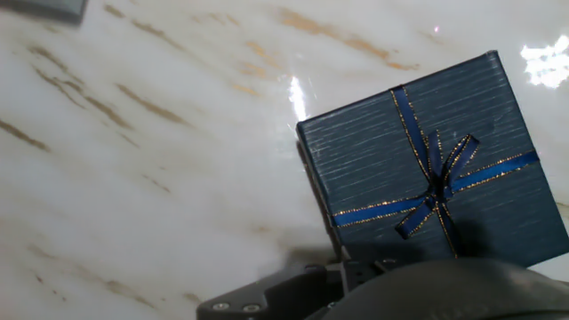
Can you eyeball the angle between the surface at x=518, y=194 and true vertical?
87°.
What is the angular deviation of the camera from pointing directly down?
2°.
